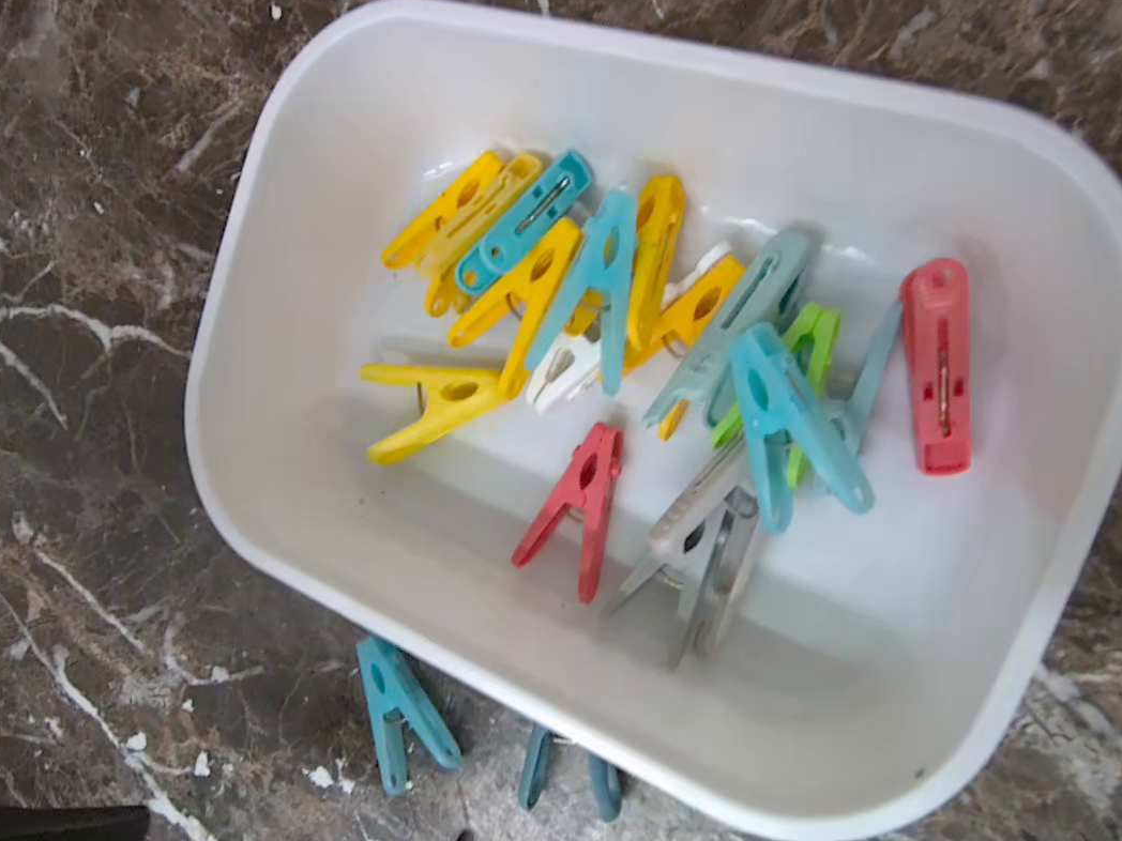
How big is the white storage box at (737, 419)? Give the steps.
Real size ≈ 24.3 cm
Edges: (222, 241), (1090, 542)
Apparent size = √((1090 - 222)² + (542 - 241)²) = 919 px
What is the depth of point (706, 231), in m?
0.236
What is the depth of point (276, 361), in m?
0.256
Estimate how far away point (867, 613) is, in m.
0.221
